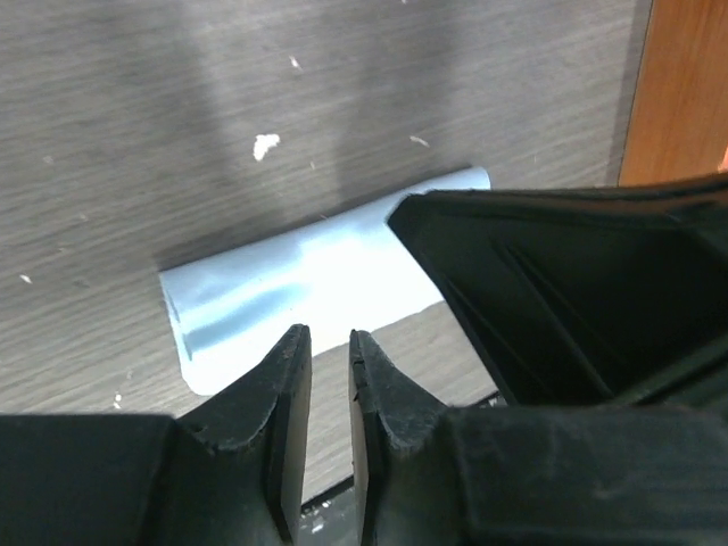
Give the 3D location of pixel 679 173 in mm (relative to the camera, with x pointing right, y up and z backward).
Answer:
(157, 49, -252)

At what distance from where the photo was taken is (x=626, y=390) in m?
0.115

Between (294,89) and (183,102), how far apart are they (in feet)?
0.118

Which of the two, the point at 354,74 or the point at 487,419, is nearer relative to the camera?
the point at 487,419

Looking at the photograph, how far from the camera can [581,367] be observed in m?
0.125

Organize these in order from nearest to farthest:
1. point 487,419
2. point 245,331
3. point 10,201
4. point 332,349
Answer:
point 487,419, point 10,201, point 245,331, point 332,349

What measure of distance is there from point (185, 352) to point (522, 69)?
0.578ft

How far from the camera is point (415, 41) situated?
17.5 centimetres

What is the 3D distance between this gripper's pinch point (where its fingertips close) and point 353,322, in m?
0.069

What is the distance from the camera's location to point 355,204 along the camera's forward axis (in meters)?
0.192

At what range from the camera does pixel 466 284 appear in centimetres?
14.4

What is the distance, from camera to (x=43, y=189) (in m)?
0.131

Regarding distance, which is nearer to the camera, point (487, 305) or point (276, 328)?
point (487, 305)

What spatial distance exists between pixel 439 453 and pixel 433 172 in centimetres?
18.0

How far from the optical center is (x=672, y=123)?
24.6cm

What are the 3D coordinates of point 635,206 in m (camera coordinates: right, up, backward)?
(0.063, 0.016, -0.118)

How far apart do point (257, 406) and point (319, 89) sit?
0.379 ft

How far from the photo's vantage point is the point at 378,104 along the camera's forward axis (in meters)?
0.177

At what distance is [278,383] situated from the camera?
0.095 meters

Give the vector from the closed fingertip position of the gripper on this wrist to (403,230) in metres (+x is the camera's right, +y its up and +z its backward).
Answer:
(0.023, 0.032, -0.006)

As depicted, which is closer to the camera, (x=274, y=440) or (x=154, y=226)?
(x=274, y=440)

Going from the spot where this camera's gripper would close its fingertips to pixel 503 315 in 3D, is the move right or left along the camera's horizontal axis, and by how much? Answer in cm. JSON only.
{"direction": "right", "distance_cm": 5.0}

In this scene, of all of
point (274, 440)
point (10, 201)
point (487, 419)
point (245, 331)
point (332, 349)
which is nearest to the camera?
point (487, 419)

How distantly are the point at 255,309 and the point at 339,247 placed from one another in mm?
41

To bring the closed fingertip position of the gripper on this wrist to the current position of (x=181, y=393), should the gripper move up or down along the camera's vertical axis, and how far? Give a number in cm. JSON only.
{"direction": "down", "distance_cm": 2.8}

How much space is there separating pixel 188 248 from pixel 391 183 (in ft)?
0.272

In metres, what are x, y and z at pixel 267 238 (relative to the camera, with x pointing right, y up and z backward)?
(-0.035, 0.013, -0.177)
